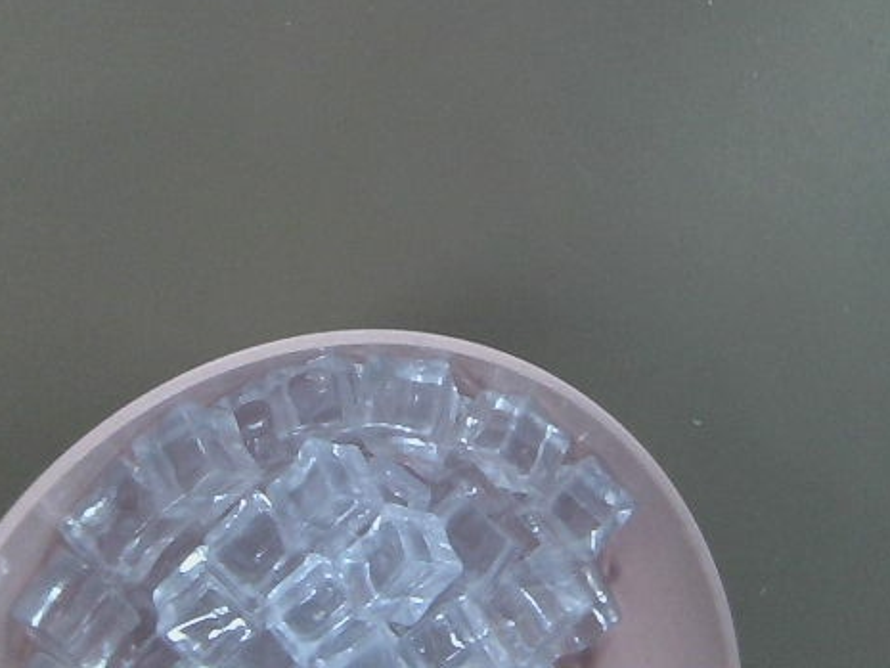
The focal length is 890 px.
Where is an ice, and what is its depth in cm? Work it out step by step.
Location: (402, 563)
Edge pixels: (363, 605), (441, 518)
Size in the image = √((441 − 363)² + (605 − 518)²) = 117 px
Actual size ≈ 3.0 cm
Depth = focal length × actual size / size in the image = 890 × 3.0 / 117 = 22.8 cm
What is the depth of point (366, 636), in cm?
23.8
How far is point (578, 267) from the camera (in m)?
0.331
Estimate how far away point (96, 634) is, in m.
0.231
